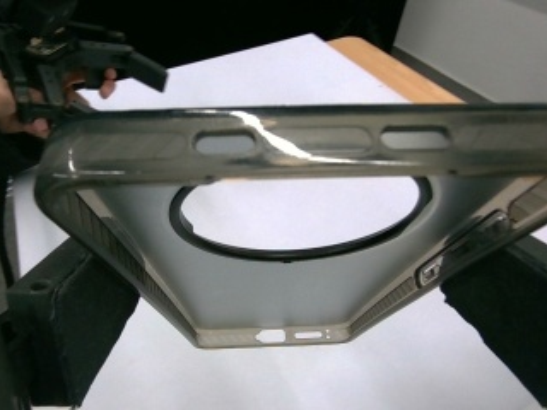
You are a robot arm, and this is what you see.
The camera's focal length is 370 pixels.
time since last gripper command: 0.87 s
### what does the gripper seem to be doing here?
it seems to be holding a see-through phone case over a white sheet.

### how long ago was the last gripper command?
0.87 s ago

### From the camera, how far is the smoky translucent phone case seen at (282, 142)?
About 4.7 centimeters.

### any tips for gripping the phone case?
hold it gently by the side edges

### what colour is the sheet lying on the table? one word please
white

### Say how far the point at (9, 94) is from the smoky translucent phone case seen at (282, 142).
About 37.7 centimeters.

